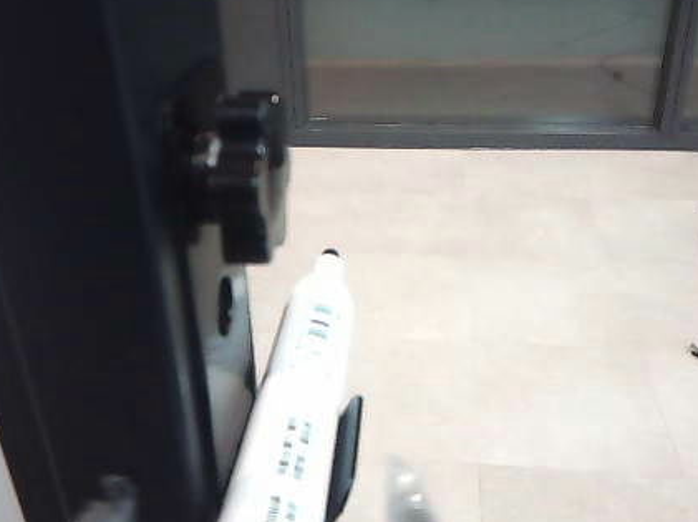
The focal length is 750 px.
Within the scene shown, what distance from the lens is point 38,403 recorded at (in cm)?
9.9

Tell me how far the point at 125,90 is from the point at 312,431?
0.218 feet

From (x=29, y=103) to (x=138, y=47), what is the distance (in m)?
0.012

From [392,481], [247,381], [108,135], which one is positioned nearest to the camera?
[108,135]

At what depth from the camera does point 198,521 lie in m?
0.109

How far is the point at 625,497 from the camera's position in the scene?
115.9 centimetres

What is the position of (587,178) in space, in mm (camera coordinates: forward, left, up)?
(2030, -640, 223)

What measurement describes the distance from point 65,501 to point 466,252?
5.416ft

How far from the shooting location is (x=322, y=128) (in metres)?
2.144

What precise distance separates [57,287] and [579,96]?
2.112 meters

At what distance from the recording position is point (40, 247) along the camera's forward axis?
85 millimetres

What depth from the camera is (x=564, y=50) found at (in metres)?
1.978

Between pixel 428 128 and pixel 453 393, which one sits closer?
pixel 453 393

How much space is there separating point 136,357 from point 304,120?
2092 millimetres

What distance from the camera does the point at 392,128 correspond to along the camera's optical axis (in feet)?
6.931

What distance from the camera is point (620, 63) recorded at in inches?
78.34

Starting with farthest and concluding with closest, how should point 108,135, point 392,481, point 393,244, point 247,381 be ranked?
point 393,244 > point 392,481 > point 247,381 > point 108,135

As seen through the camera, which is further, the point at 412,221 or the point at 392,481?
the point at 412,221

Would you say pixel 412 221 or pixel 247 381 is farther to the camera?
pixel 412 221

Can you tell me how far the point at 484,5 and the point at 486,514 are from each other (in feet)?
4.298

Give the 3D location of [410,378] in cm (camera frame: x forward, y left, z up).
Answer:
(138.4, -11.1, -21.2)

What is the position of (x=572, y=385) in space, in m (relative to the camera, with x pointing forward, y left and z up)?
(1.365, -0.395, -0.219)

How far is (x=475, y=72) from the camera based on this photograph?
2.024 meters
